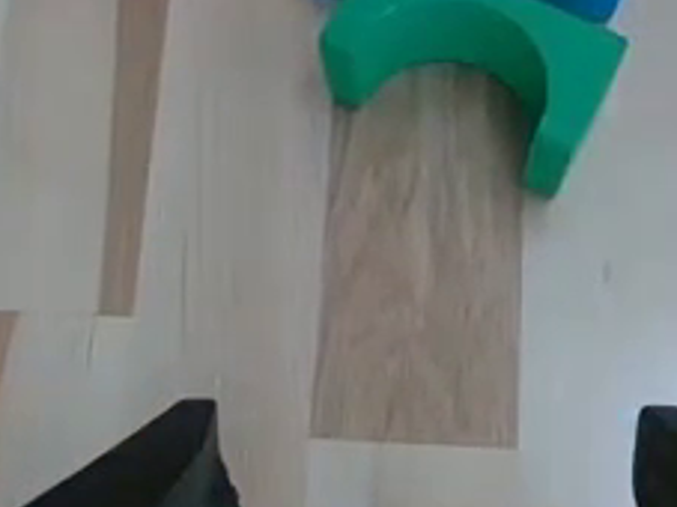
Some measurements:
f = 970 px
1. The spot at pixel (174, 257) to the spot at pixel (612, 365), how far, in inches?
The distance is about 4.1 inches.
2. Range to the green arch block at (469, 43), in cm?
The depth is 22.4 centimeters.
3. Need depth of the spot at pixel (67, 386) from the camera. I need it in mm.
225 millimeters from the camera.
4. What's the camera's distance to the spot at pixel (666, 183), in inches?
Maybe 8.8 inches.
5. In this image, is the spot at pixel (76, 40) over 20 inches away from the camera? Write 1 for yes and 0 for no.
0
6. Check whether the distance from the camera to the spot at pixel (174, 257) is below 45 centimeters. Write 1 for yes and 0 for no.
1
